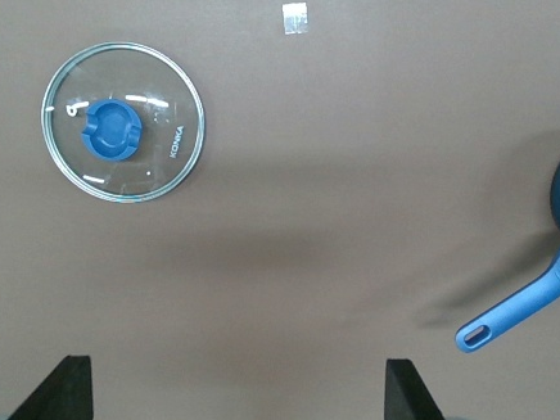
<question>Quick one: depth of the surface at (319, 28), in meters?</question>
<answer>0.514 m</answer>
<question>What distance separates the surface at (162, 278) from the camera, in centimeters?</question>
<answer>58.5 cm</answer>
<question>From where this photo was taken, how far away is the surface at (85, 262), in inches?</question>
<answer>22.7 in</answer>
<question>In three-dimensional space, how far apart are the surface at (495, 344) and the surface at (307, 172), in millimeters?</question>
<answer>322 mm</answer>
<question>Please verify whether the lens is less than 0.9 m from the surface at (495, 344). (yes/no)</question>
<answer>yes</answer>
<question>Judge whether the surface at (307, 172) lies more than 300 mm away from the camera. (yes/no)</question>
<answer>yes</answer>
